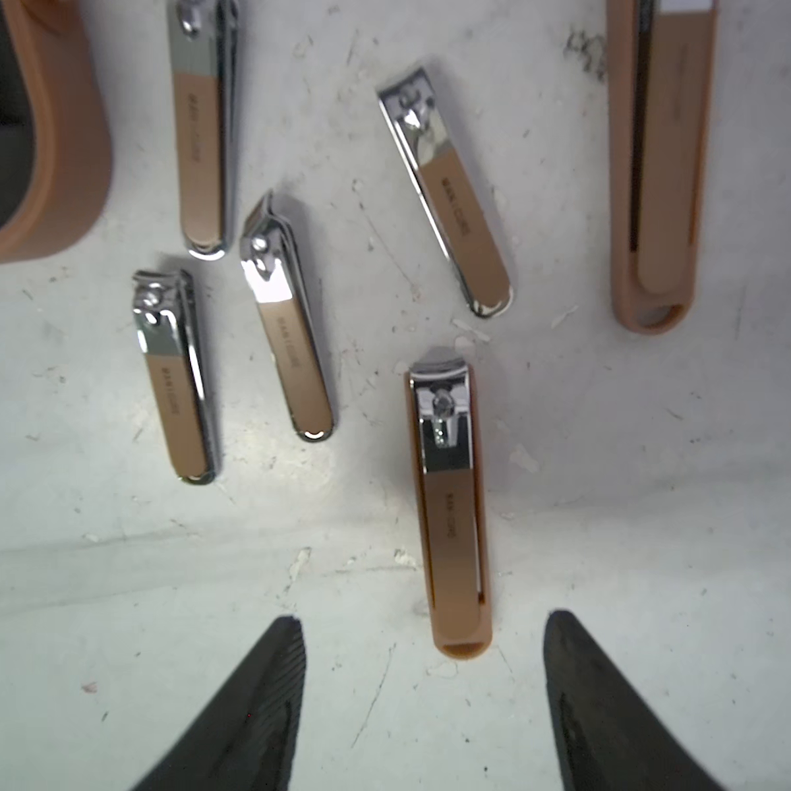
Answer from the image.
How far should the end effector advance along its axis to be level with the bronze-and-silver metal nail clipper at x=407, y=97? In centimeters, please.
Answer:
Approximately 5.6cm.
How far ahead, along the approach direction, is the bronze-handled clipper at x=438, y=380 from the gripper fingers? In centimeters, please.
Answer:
About 4.0cm along the axis.
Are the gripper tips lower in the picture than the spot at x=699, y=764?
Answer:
No.
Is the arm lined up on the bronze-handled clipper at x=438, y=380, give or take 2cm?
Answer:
No.
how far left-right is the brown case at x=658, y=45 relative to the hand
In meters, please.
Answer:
Best guess: 0.050m right.
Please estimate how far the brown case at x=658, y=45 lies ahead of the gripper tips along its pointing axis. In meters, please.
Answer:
Around 0.052m to go.
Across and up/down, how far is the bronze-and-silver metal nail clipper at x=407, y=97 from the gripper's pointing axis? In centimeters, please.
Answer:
Go 0.4cm left and 9.8cm up.
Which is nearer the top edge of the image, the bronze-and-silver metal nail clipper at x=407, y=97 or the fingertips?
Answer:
The bronze-and-silver metal nail clipper at x=407, y=97 is closer to the top edge than the fingertips.
